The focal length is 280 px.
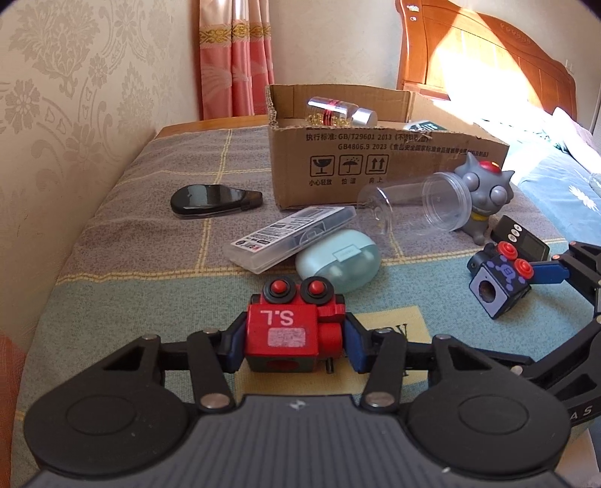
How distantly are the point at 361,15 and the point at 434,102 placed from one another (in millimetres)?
1215

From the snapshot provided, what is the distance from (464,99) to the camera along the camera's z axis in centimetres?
109.0

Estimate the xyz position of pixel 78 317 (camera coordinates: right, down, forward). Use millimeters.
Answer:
(-164, 49, 159)

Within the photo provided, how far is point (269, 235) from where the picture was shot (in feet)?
0.632

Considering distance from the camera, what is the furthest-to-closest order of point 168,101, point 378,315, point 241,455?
point 168,101 > point 378,315 > point 241,455

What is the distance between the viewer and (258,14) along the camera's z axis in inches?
28.34

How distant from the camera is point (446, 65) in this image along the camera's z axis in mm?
1053

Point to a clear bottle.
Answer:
(340, 113)

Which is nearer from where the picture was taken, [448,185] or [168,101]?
[448,185]

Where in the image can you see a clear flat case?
(297,233)

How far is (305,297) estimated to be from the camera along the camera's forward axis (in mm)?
142

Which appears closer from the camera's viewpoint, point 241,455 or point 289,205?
point 241,455

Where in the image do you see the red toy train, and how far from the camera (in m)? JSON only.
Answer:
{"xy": [289, 330], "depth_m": 0.128}

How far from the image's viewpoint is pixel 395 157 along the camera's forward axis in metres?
0.224

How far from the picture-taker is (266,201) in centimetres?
26.5

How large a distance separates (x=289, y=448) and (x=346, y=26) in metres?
1.610

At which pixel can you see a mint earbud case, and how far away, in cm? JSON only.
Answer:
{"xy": [338, 261], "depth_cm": 17.8}

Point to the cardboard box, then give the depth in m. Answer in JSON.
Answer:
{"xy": [376, 165], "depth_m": 0.228}

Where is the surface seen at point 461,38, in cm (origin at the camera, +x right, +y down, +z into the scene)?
(90.1, -117.9, 99.1)

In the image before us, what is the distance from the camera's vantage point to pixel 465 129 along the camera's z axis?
0.292 metres

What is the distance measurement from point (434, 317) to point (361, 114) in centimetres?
26.4

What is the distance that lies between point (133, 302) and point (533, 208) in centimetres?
47.1
